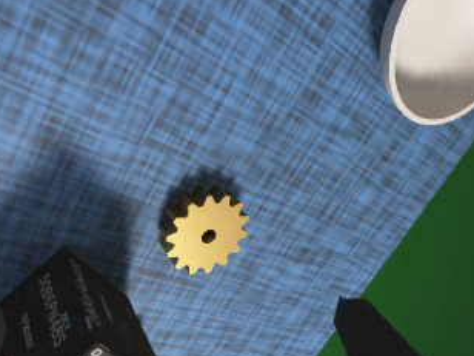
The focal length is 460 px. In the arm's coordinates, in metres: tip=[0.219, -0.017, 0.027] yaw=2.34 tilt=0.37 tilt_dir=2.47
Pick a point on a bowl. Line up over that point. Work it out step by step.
Bowl: pixel (459, 22)
Where the gripper would land: (97, 184)
Error right in the image ≈ 0.199 m
Error up in the image ≈ 0.056 m
Image right, in the arm's axes = (cos(yaw), sin(yaw)) = (cos(2.34), sin(2.34)) = (-0.696, 0.718)
Image up, in the arm's axes = (-sin(yaw), cos(yaw)) = (-0.718, -0.696)
Move = error right × image right + error up × image up = 0.199 × (-0.696, 0.718) + 0.056 × (-0.718, -0.696) = (-0.179, 0.104) m
Target = tip + move = (0.219, -0.017) + (-0.179, 0.104) = (0.040, 0.087) m
Distance to move = √((-0.179)² + 0.104²) = 0.207 m
Lined up before moving (within 0.02 m)? 0.207 ≥ 0.02, so no
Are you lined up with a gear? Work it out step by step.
Gear: pixel (196, 221)
Where the gripper would land: (97, 184)
Error right in the image ≈ 0.044 m
Error up in the image ≈ -0.023 m
Image right, in the arm's axes = (cos(yaw), sin(yaw)) = (cos(2.34), sin(2.34)) = (-0.696, 0.718)
Image up, in the arm's axes = (-sin(yaw), cos(yaw)) = (-0.718, -0.696)
Move = error right × image right + error up × image up = 0.044 × (-0.696, 0.718) + (-0.023) × (-0.718, -0.696) = (-0.014, 0.048) m
Target = tip + move = (0.219, -0.017) + (-0.014, 0.048) = (0.205, 0.031) m
Distance to move = √((-0.014)² + 0.048²) = 0.050 m
Lined up (within 0.02 m)? 0.050 ≥ 0.02, so no
